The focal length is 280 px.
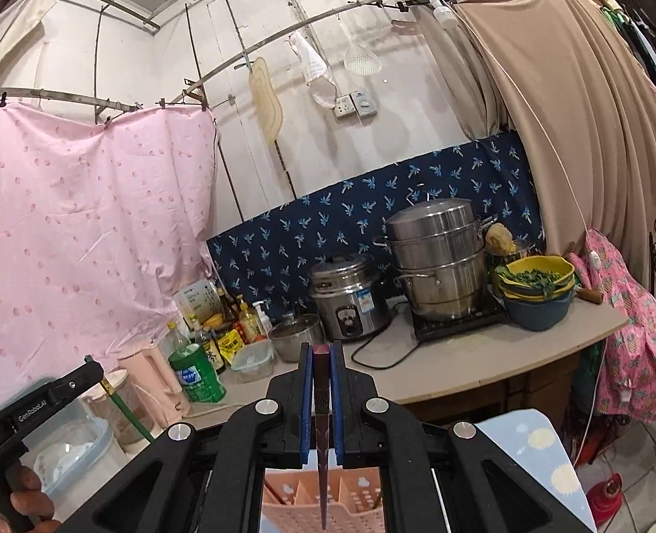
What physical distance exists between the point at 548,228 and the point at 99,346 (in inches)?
60.96

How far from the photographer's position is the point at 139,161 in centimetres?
89.0

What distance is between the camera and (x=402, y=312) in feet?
3.373

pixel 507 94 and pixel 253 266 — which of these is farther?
pixel 253 266

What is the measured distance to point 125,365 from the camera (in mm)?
589

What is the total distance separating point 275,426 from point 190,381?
820 mm

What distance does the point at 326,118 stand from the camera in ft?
3.677

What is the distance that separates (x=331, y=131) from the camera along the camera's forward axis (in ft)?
3.706

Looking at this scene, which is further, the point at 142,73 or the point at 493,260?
the point at 142,73

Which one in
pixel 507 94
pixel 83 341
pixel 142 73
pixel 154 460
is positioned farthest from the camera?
pixel 142 73

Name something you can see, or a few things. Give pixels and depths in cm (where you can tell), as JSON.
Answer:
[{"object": "rice cooker", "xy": [350, 295], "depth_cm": 87.2}, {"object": "dark red chopstick", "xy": [322, 431]}, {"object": "holder", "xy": [302, 518], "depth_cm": 26.1}, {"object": "green chopstick", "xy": [130, 415]}, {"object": "steamer pot", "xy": [439, 259], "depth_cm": 69.8}, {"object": "counter", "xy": [457, 363], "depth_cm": 61.2}]

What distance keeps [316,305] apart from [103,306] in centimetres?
70.8

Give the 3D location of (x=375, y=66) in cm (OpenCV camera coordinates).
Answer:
(17.7, -74.5, 84.1)

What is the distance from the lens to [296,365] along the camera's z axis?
886 millimetres

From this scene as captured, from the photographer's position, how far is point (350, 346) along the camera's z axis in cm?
89.9

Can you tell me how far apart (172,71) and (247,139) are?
2.462 feet

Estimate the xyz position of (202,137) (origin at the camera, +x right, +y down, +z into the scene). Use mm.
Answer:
(-585, -616, 1133)

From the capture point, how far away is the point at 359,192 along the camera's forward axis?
3.461ft
